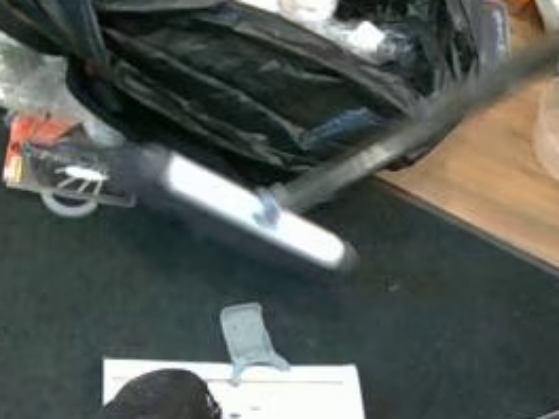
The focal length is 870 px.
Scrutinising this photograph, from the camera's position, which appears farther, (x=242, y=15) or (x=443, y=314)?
(x=443, y=314)

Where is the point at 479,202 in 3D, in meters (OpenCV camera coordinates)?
(0.263, -0.011, 1.092)

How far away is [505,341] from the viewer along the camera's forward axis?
1.000 metres

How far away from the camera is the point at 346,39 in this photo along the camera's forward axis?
3.068ft

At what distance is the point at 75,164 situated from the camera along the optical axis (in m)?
0.956

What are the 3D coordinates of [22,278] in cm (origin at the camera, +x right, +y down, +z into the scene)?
(-25.1, 6.9, 90.1)

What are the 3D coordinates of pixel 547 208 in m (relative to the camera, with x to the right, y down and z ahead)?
(0.366, -0.004, 1.124)

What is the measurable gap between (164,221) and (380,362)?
0.284 m

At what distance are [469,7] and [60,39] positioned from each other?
412 millimetres

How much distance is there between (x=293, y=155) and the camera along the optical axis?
0.914m

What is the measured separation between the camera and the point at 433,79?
0.877 m

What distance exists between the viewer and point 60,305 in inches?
35.26

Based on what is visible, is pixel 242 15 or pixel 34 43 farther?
pixel 34 43

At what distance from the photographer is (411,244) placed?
103.1 cm

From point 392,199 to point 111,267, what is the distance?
0.347 m

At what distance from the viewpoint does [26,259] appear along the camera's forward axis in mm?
912

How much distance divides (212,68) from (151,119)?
80 millimetres

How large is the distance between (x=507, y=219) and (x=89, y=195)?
0.516 meters

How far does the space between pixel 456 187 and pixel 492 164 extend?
7.4cm

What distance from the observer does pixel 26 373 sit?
857 millimetres
